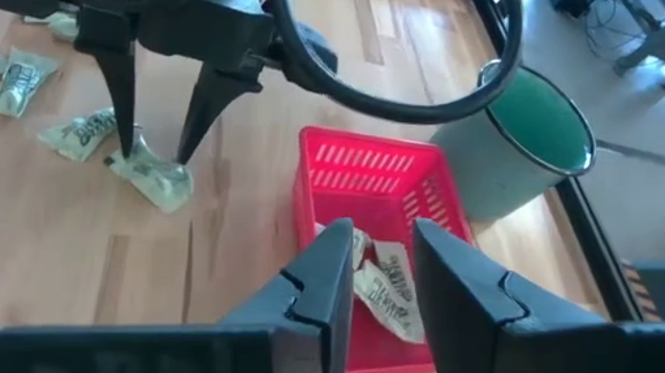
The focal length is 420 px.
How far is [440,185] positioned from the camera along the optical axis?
0.306 meters

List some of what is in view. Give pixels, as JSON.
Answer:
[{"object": "black cable", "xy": [367, 79]}]

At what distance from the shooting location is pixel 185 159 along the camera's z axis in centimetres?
28.2

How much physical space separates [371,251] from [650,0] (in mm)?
3759

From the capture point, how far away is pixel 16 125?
26.3 centimetres

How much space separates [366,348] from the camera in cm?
26.8

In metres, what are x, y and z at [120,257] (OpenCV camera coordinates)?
(-0.120, 0.040, 0.247)

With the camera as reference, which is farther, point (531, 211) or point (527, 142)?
point (531, 211)

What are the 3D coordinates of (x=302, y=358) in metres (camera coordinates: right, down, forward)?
(-0.003, 0.018, 0.046)

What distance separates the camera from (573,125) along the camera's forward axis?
0.338 m

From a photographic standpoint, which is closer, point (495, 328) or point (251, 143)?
point (495, 328)

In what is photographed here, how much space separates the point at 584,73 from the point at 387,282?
9.667 ft

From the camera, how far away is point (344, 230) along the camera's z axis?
0.323ft

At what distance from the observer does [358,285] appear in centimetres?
26.4

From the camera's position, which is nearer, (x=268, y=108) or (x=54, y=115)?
(x=54, y=115)

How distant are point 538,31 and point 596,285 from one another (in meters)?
2.773

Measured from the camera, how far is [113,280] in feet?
0.789

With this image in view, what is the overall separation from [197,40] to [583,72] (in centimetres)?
303.0
